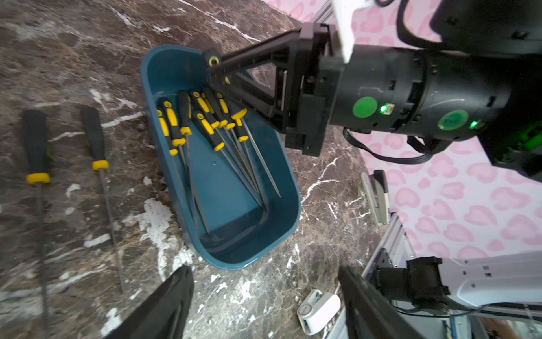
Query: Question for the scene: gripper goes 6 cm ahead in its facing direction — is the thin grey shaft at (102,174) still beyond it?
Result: yes
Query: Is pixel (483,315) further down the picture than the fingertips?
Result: yes
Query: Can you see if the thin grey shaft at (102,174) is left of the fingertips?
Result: yes
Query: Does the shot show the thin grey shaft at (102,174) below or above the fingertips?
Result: above
